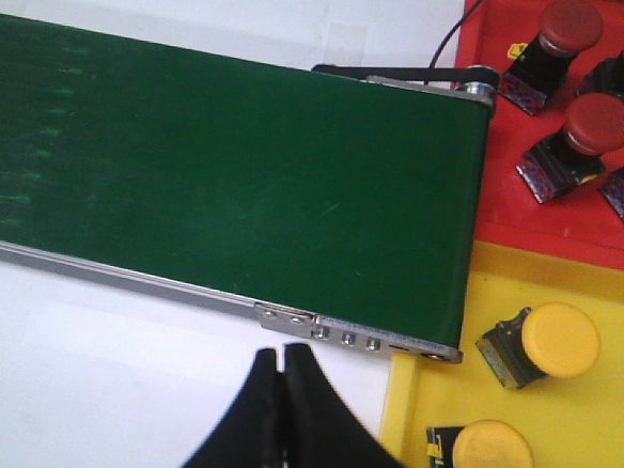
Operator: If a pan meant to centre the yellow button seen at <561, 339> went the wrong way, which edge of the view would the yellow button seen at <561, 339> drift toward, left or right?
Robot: right
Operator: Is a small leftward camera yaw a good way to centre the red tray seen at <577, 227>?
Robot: no
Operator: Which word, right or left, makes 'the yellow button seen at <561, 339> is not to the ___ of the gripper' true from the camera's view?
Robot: left
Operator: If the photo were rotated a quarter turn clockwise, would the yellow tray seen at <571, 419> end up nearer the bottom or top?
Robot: bottom
